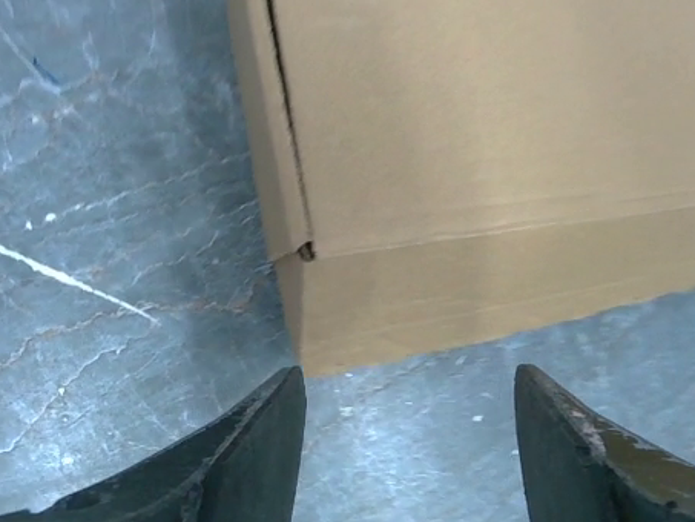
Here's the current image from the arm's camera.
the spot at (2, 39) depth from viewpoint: 0.218 m.
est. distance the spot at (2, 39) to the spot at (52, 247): 0.071 m.
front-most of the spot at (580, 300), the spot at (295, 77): The spot at (295, 77).
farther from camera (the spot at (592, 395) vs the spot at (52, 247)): The spot at (592, 395).
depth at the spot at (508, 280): 0.215 m.
